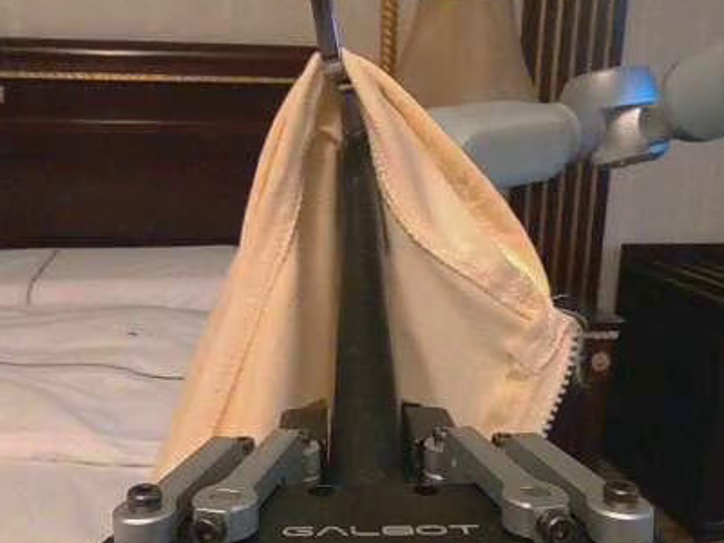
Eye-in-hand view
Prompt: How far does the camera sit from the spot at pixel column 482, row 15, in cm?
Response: 164.8 cm

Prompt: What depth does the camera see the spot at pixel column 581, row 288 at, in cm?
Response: 217.2 cm

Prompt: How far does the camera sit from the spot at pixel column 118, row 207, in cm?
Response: 184.2 cm

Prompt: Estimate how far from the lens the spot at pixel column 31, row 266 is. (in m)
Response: 1.551 m

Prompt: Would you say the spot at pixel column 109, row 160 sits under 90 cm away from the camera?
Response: No

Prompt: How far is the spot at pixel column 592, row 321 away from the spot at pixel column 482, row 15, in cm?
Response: 74.3 cm

